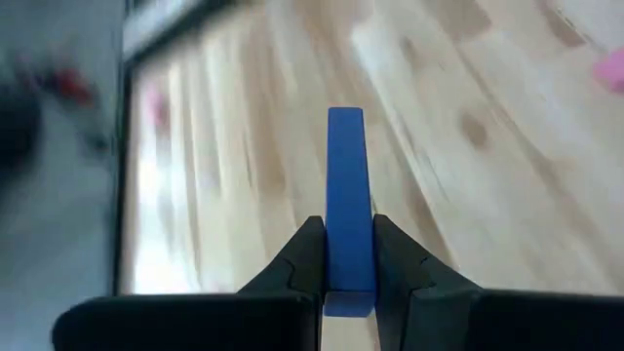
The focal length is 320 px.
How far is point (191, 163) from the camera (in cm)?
45.7
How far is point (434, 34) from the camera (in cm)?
34.2
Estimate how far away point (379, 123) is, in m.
0.336
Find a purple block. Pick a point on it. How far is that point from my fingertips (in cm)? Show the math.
Where the fingertips would meet: pixel (343, 233), depth ~ 11.0 cm
Purple block: pixel (347, 167), depth ~ 11.2 cm
Forward = object depth - fingertip depth = 11.2 - 11.0 = 0.2 cm
Right of the fingertips ~ 0.2 cm
Down from the fingertips ~ -2.3 cm
Total distance = sqrt(forward**2 + right**2 + down**2) = sqrt(0.2**2 + 0.2**2 + (-2.3)**2) = 2.3 cm
